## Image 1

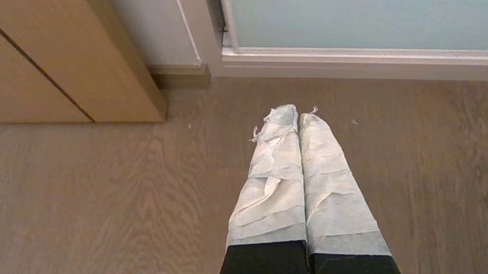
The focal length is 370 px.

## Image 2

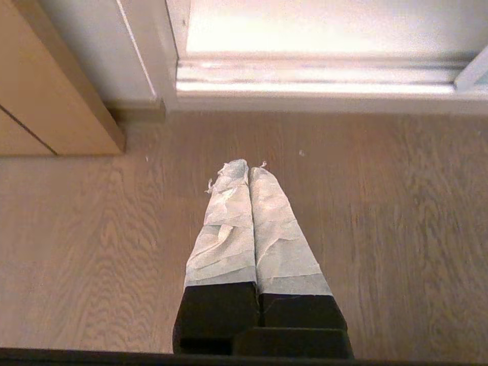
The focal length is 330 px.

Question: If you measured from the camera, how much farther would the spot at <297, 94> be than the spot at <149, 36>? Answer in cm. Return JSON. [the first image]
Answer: {"answer_cm": 11.1}

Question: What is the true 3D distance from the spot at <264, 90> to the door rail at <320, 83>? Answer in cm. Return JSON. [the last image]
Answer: {"answer_cm": 12.8}

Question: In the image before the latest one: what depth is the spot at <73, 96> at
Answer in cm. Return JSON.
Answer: {"answer_cm": 73.3}

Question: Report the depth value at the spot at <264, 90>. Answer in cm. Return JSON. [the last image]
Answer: {"answer_cm": 77.1}

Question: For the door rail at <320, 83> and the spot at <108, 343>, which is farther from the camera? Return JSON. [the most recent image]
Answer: {"answer": "door rail at <320, 83>"}

